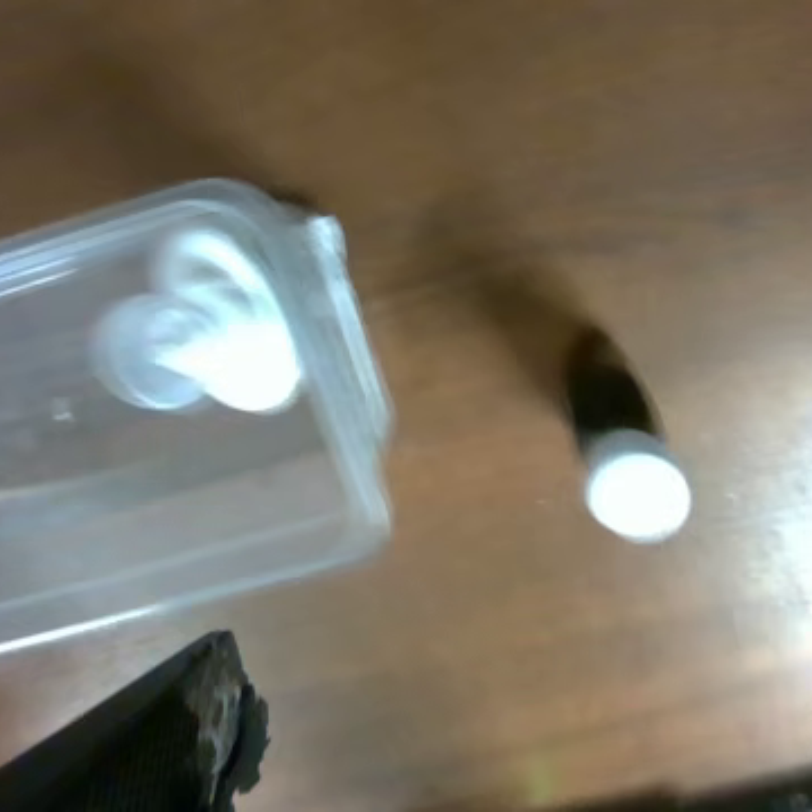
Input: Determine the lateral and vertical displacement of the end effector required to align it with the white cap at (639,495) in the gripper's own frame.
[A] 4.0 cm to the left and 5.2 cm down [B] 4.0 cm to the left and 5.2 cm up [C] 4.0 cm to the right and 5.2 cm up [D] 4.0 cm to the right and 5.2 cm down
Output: [D]
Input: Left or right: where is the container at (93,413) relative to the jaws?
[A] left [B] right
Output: [A]
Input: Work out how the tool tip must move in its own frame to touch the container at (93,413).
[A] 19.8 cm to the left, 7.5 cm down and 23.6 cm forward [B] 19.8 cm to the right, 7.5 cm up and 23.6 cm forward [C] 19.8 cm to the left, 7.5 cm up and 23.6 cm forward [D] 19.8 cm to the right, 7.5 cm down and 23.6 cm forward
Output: [A]
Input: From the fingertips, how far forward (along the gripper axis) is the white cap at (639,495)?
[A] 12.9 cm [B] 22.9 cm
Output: [A]
